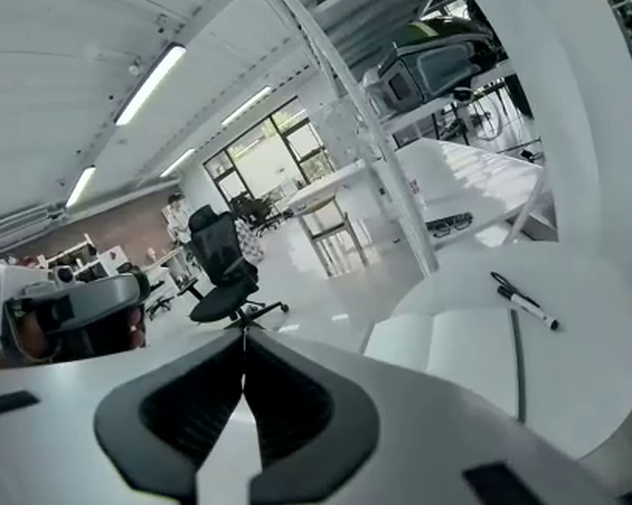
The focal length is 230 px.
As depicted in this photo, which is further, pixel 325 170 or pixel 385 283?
pixel 325 170

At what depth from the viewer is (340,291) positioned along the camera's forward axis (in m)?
2.019

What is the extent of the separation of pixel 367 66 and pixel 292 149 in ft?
9.637

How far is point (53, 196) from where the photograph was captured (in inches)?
91.36

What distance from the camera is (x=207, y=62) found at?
231.8 centimetres

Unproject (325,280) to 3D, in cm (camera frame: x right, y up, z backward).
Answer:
(9.2, -26.6, -229.8)

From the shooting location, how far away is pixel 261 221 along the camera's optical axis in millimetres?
4311

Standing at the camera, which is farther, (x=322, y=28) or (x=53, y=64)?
(x=53, y=64)

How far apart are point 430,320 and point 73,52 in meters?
2.846

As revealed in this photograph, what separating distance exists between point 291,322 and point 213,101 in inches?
153.74

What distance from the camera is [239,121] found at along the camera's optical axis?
3833mm

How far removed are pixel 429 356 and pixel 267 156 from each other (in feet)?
13.981

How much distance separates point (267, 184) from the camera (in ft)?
13.730

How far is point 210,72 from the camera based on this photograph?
2557 millimetres

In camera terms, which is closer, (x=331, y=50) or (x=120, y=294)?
(x=120, y=294)

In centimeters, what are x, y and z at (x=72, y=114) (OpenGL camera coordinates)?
(-264.7, 150.8, -139.9)

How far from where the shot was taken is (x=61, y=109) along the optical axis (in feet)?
4.001
